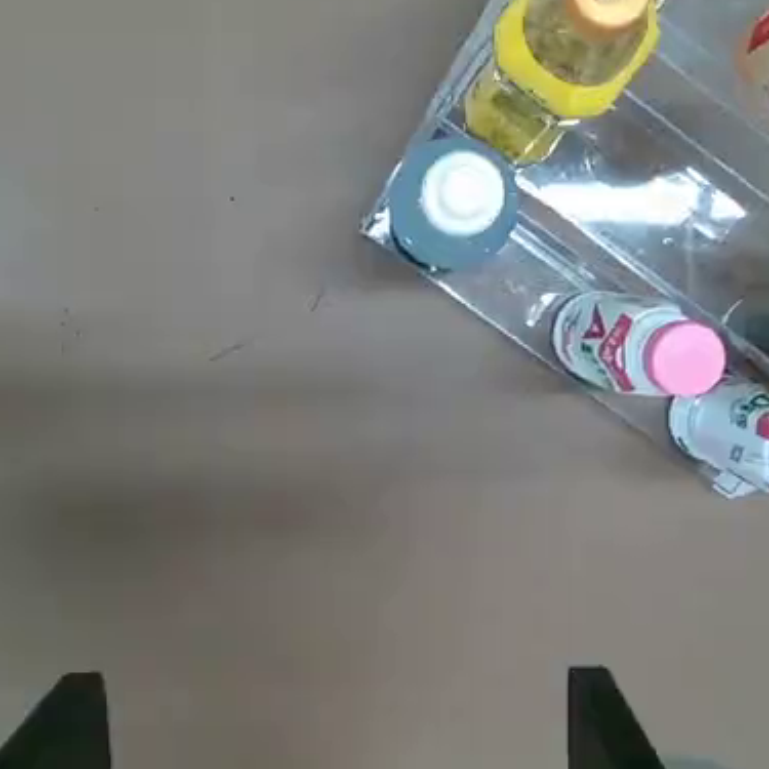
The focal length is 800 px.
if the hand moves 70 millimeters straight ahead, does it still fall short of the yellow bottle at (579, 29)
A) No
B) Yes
B) Yes
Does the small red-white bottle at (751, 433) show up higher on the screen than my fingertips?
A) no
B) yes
B) yes
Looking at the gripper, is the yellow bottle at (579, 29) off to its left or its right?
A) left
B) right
B) right
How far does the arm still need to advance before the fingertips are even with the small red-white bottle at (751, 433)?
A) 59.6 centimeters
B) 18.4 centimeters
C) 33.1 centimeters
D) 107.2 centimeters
C) 33.1 centimeters
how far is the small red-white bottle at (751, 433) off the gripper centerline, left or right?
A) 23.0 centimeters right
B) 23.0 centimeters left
A) 23.0 centimeters right
